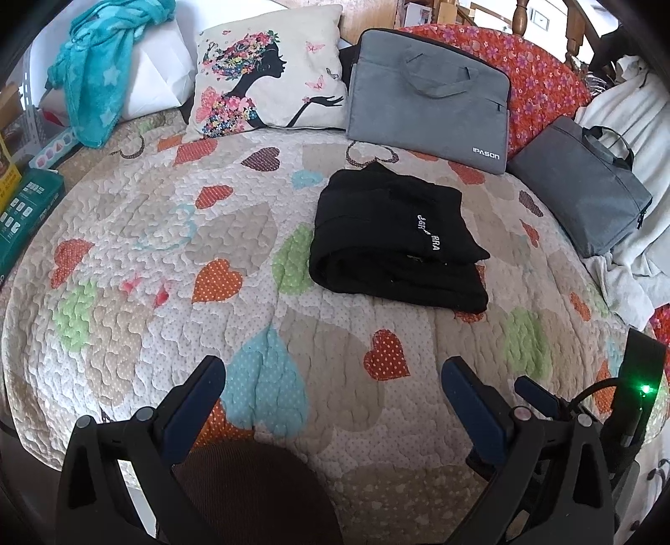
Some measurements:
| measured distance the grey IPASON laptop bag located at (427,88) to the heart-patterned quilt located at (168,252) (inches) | 22.5 |
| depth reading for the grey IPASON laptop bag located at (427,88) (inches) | 16.1 |
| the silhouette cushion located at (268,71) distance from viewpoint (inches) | 15.2 |
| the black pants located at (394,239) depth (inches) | 8.9 |
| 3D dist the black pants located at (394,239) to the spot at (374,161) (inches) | 10.7 |
